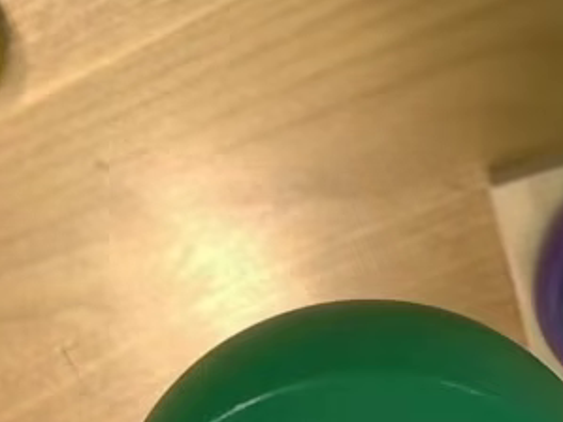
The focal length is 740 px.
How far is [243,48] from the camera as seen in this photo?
9.52 inches

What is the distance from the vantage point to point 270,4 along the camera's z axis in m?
0.24

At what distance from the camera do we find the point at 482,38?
0.23 meters

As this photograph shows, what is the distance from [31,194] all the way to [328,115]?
0.347 ft

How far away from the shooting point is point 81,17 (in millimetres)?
244

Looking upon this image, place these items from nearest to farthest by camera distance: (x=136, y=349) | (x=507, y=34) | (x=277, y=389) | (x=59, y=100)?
(x=277, y=389)
(x=507, y=34)
(x=59, y=100)
(x=136, y=349)

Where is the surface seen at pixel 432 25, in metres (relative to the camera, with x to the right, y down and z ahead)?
(0.048, -0.059, 0.234)

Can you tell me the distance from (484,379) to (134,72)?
0.658 ft

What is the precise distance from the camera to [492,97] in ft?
0.78

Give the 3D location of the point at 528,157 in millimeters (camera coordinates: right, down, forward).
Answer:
(83, -18, 241)

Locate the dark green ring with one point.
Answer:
(371,377)

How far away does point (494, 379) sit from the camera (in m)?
0.07

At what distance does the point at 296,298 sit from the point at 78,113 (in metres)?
0.10

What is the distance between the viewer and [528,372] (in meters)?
0.07

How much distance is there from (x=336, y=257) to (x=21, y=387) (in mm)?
129

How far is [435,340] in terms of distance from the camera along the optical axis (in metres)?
0.07

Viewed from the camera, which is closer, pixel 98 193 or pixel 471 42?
pixel 471 42

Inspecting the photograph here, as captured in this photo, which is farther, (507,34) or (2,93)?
(2,93)
